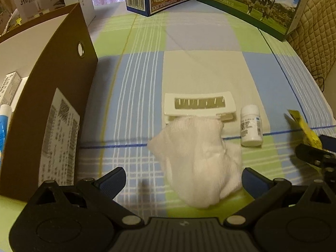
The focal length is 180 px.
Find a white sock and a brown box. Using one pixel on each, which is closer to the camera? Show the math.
White sock: pixel (198, 155), depth ≈ 15.3 cm
Brown box: pixel (47, 107), depth ≈ 13.0 cm
Compare the depths: 13.0 < 15.3
Closer: brown box
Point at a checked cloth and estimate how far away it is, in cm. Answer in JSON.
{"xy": [141, 88], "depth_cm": 25.1}
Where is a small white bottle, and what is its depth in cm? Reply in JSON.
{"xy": [251, 129], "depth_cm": 19.9}
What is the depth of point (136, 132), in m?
0.22
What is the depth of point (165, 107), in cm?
20.6
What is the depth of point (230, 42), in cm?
32.4
